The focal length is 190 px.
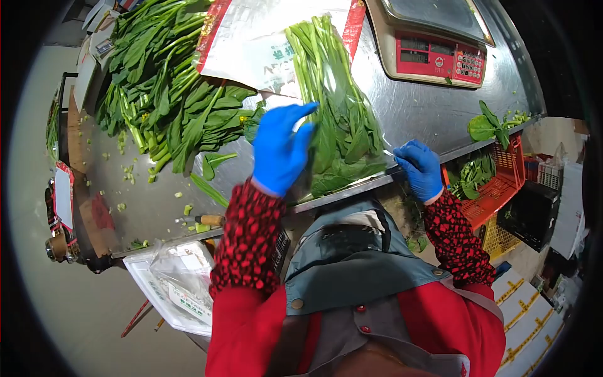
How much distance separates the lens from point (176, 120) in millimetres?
362

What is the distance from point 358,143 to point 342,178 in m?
0.075

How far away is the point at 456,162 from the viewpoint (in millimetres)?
619

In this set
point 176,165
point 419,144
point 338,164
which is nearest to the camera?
point 419,144

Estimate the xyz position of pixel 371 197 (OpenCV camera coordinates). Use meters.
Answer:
(0.284, 0.053, 0.758)

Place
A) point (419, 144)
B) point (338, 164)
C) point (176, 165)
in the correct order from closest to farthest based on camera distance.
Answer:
point (419, 144)
point (338, 164)
point (176, 165)

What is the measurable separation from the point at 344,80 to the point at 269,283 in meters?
0.366

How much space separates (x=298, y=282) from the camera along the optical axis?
23.6 centimetres

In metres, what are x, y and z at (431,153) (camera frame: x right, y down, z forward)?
(0.209, -0.050, 0.260)

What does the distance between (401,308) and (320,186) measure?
0.254 meters

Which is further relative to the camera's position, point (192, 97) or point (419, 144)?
point (192, 97)

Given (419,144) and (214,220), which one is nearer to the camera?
(419,144)

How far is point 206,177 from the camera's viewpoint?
43.0cm

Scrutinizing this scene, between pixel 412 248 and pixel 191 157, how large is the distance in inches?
59.44

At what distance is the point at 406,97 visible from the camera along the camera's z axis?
345mm

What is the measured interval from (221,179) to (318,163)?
24.3 centimetres

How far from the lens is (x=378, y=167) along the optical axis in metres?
0.337

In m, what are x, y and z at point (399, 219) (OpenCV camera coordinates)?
(0.645, 0.233, 1.154)

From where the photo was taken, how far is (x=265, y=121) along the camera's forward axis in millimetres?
257

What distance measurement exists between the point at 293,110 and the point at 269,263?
0.238 m

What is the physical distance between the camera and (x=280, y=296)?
0.223 m

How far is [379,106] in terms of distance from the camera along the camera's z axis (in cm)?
35.7

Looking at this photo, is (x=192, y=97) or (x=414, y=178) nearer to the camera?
(x=414, y=178)
